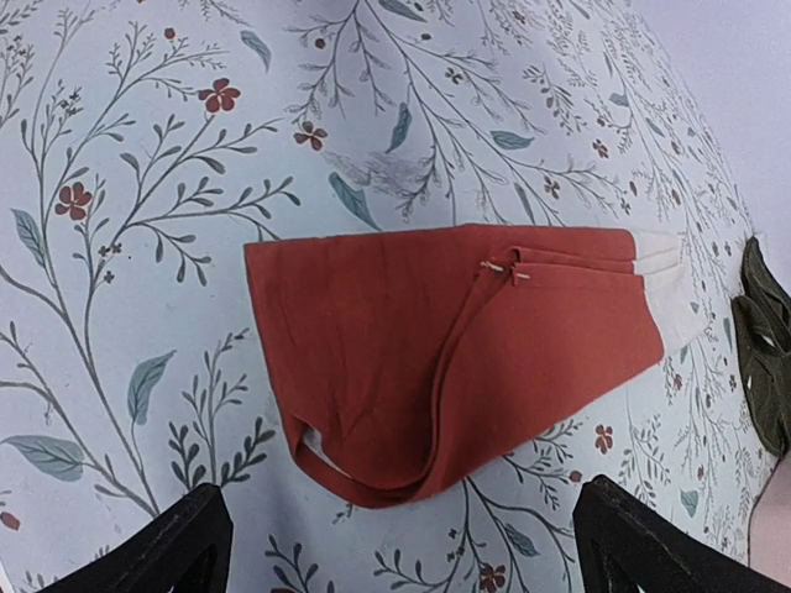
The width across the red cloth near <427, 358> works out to 0.101 m.
